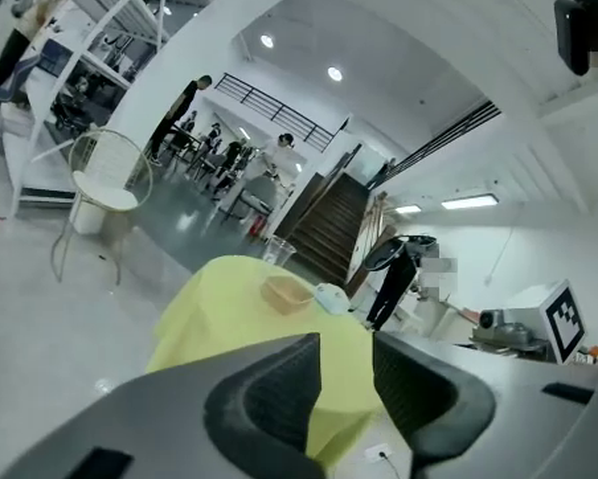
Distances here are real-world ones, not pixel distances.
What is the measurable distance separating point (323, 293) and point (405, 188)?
165.07 inches

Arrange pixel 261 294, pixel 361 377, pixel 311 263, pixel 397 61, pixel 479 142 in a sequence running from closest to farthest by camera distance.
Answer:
pixel 361 377 → pixel 261 294 → pixel 479 142 → pixel 311 263 → pixel 397 61

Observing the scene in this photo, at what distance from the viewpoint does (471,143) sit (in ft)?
5.358

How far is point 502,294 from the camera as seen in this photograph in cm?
150.9

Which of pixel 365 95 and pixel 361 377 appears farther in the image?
pixel 365 95

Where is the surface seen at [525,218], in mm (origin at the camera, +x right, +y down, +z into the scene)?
(2864, -271, 1536)

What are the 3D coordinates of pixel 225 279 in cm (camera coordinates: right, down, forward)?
(-18.2, 9.8, 49.2)

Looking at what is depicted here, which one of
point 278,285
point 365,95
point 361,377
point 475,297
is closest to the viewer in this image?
point 361,377

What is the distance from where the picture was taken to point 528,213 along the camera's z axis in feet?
4.987

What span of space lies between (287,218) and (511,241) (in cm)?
313.1

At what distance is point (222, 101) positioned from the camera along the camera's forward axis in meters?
6.317

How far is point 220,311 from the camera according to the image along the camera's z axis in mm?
374

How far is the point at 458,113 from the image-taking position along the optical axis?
371.1 cm

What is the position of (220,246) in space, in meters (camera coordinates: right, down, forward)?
(-0.815, 0.075, 2.078)

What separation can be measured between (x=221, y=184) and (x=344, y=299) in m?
3.852

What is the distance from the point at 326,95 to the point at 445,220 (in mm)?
6151

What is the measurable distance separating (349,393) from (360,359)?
6.57 inches

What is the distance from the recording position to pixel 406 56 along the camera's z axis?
11.251ft

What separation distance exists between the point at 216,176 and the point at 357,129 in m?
5.485

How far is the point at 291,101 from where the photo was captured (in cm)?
639.0

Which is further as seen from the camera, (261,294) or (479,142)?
(479,142)

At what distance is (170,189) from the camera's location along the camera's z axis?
103.76 inches

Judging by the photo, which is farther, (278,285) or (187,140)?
(187,140)
